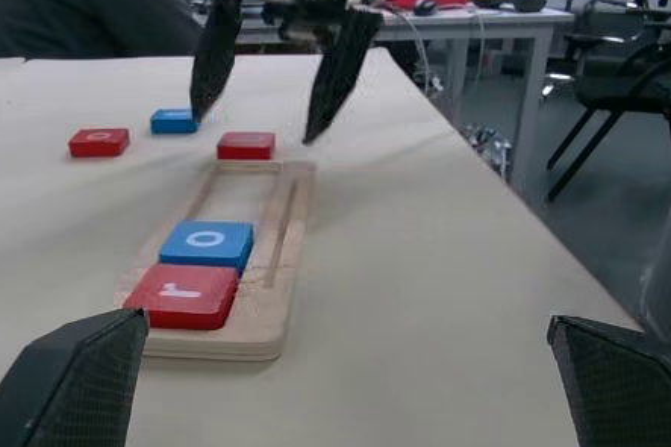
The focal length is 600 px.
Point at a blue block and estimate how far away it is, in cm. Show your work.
Location: (174, 121)
Edges: (150, 121), (194, 121)
Span in the image = 194 - 150 = 44 px
Actual span ~ 2.9 cm
Depth = focal length * actual span / span in the image = 600 * 2.9 / 44 = 39.5 cm
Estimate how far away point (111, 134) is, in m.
0.36
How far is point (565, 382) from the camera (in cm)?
9.7
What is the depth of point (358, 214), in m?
0.28
